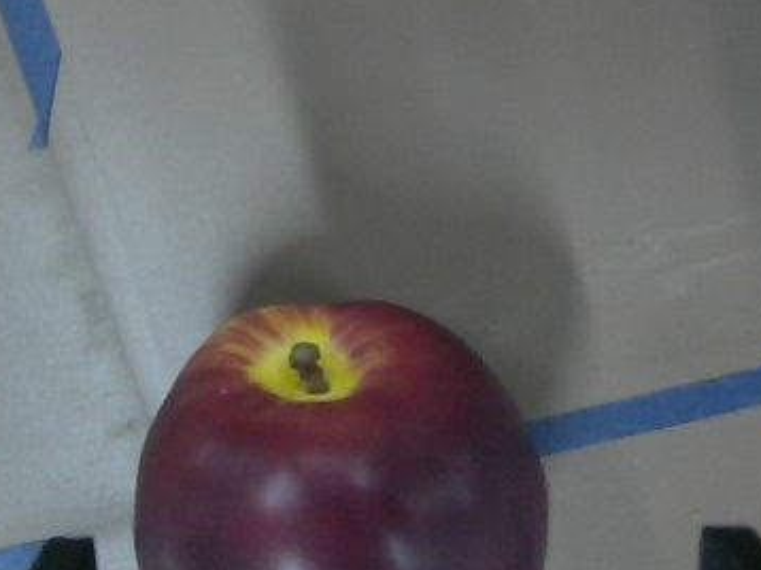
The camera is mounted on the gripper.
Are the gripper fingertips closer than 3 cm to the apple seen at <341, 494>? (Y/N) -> Y
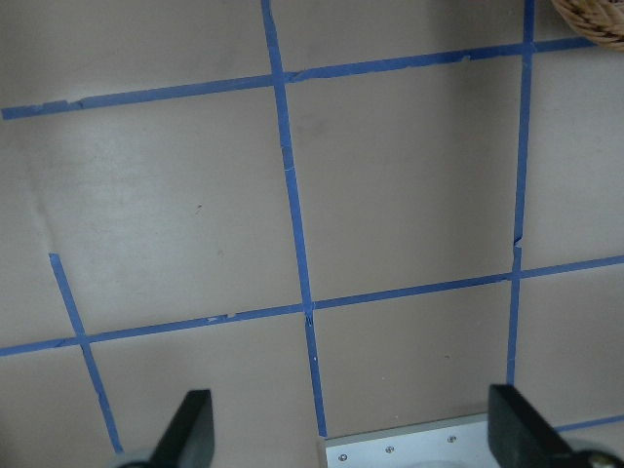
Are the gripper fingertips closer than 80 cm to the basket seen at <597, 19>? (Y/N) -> Y
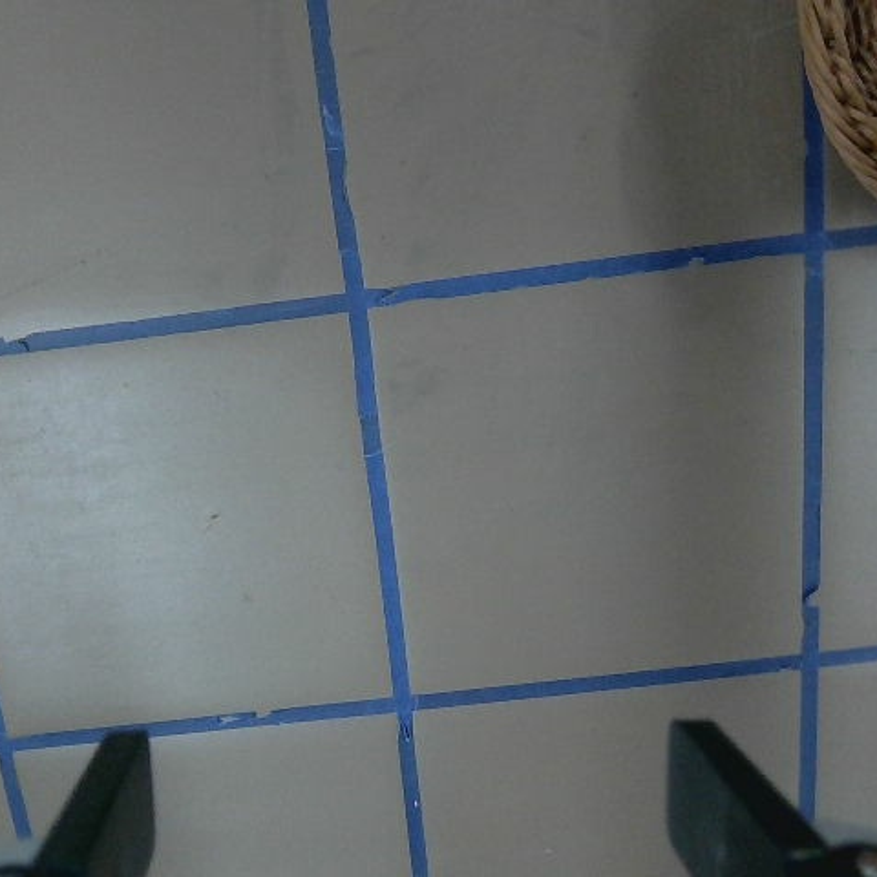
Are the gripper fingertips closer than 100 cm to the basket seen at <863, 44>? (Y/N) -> Y
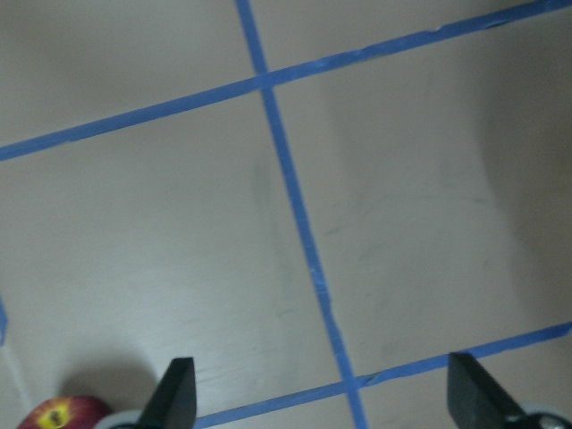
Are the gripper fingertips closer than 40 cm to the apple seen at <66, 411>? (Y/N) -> Y
